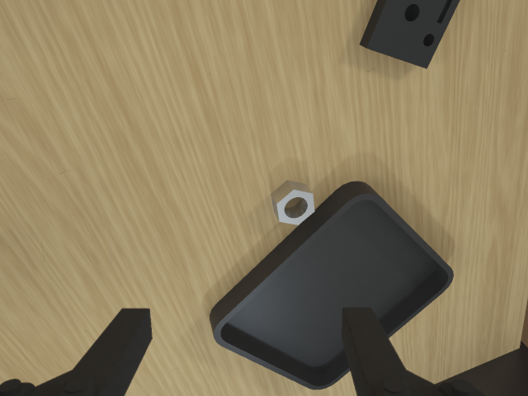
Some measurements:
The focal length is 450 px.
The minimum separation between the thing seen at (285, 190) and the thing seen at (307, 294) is 1.5cm.
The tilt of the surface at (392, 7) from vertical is 90°.
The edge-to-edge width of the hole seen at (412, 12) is 1.4cm.
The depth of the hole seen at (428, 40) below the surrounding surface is 1.0cm.
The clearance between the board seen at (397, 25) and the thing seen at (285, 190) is 14.5cm.
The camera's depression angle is 55°.
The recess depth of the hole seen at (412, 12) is 1.3cm.
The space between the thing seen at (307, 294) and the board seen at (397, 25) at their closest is 13.0cm.
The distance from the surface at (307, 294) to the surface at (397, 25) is 31.6cm.
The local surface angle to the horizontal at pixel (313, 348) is 0°.
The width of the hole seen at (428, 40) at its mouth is 1.1cm.
